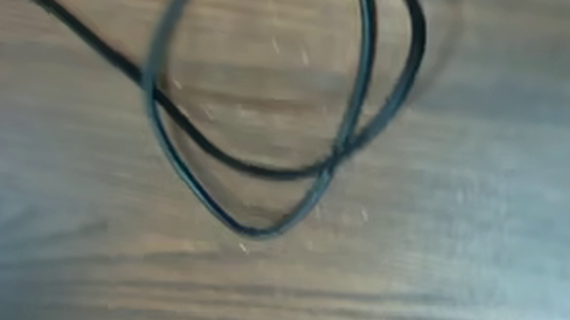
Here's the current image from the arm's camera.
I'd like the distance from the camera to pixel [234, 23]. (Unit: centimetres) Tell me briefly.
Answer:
The distance between the lens and pixel [234, 23] is 27.0 cm.
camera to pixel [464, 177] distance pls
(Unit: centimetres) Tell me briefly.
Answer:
The distance from the camera to pixel [464, 177] is 24.6 cm.
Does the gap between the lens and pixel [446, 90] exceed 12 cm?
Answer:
yes
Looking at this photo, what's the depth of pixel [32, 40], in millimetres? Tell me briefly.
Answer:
Pixel [32, 40] has a depth from the camera of 331 mm.
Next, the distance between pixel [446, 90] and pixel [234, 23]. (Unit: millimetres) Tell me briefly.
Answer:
The real-world distance between pixel [446, 90] and pixel [234, 23] is approximately 89 mm.
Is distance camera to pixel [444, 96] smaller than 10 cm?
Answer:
no
